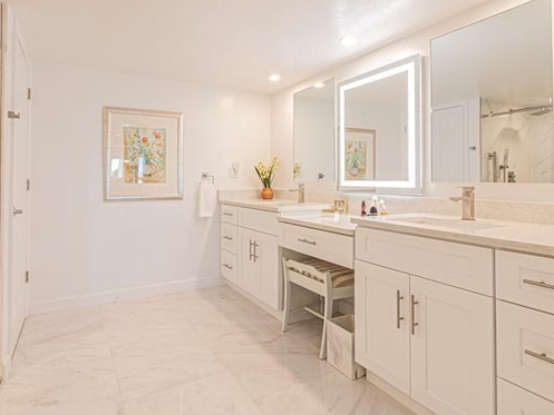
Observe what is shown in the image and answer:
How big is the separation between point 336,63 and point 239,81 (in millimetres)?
1003

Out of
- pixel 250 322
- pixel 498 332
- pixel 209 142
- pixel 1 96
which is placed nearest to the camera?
pixel 498 332

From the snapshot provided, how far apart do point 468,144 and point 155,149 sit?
2.56m

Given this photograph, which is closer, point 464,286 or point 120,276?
point 464,286

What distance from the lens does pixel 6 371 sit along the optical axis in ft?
6.16

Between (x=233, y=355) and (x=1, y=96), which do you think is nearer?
(x=1, y=96)

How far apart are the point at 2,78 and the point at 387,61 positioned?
2.43 metres

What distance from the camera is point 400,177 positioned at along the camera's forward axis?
8.21 feet

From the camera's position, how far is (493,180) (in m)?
2.00

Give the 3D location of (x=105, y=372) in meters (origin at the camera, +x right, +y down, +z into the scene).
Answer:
(-1.01, 0.96, 2.00)

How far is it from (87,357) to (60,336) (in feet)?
1.45

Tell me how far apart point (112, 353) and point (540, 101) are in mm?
2827

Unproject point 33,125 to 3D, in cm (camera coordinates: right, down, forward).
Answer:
(-199, -67, 270)

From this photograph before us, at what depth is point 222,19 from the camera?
6.92 feet

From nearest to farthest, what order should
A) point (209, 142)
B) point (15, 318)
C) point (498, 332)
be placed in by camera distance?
1. point (498, 332)
2. point (15, 318)
3. point (209, 142)

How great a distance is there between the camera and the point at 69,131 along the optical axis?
2858 mm

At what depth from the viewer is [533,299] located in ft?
4.04

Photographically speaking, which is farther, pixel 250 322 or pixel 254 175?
pixel 254 175

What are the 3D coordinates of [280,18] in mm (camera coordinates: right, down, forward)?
(16, -1165, 2111)

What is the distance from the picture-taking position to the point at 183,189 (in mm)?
3434

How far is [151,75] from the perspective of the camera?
316cm

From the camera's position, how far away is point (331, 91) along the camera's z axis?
10.0 feet

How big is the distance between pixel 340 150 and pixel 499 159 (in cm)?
122
